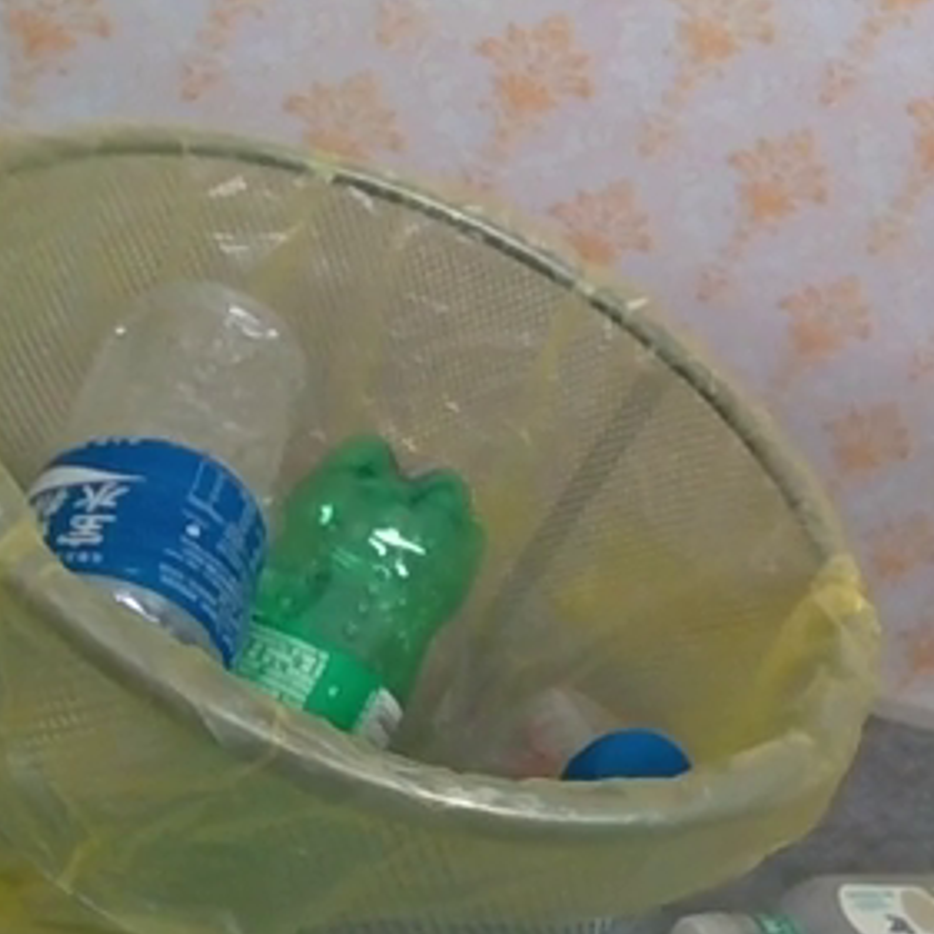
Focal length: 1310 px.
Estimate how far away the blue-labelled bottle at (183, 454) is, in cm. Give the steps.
Real size ≈ 5.6 cm
Edges: (76, 402), (267, 495)
Size in pixels = √((267 - 76)² + (495 - 402)²) = 212 px
Distance = focal length × real size / size in pixels = 1310 × 5.6 / 212 = 34.6 cm
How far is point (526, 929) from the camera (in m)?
0.293
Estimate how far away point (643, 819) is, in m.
0.254
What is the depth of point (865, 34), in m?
0.637
